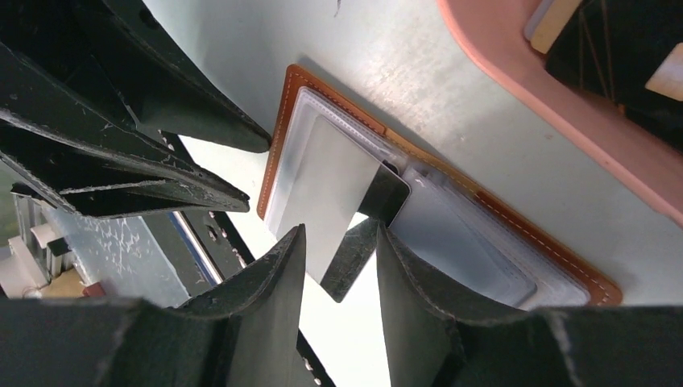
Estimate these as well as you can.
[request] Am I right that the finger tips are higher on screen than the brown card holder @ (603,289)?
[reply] Yes
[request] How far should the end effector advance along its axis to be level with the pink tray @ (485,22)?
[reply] 0.6 cm
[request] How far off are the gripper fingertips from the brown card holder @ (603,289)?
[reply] 9.6 cm
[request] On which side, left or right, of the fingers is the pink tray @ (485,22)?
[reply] Right
